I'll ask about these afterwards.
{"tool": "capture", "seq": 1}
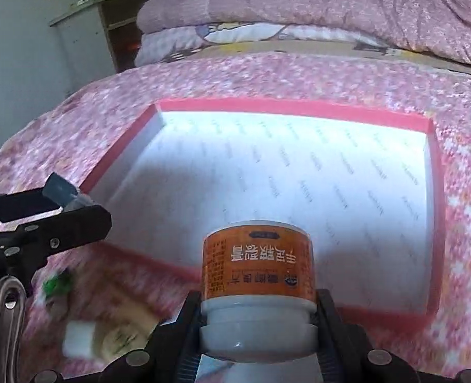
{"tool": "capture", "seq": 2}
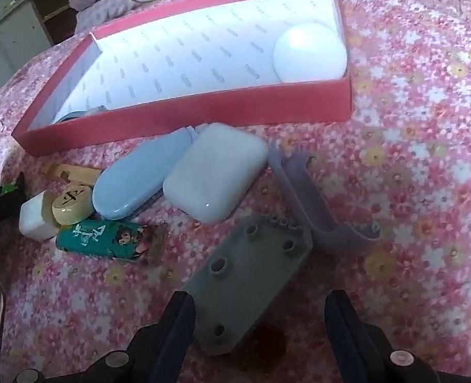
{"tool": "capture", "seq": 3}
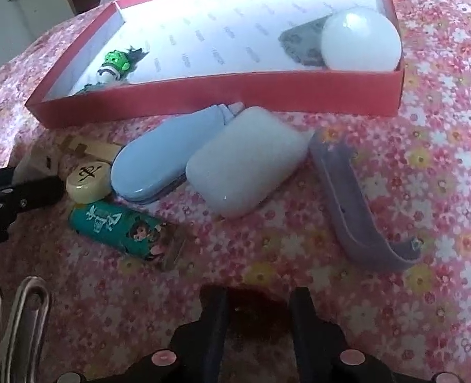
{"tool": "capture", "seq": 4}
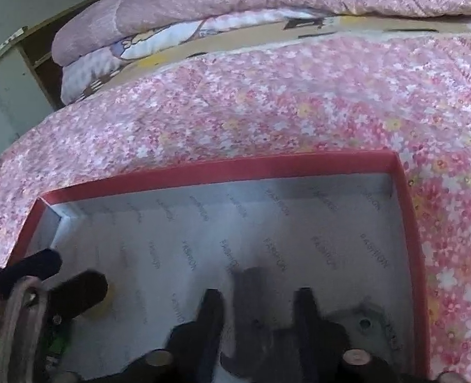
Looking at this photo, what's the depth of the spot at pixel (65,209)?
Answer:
25.4 cm.
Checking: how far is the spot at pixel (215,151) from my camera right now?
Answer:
26.3 cm.
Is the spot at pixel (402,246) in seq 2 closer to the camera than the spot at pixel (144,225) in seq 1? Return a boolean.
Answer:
True
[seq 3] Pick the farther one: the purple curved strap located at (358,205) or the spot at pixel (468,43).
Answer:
The spot at pixel (468,43).
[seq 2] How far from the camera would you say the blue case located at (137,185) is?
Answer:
18.0 cm.
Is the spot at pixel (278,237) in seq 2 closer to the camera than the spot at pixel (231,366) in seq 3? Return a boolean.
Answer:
False
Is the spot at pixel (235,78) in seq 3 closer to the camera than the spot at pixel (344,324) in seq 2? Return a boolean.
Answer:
False
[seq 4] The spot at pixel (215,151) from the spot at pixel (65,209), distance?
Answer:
14.2 cm.
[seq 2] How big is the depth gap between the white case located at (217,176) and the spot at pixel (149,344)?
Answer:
7.7 cm.
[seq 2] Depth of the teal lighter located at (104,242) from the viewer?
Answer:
16.7 cm.
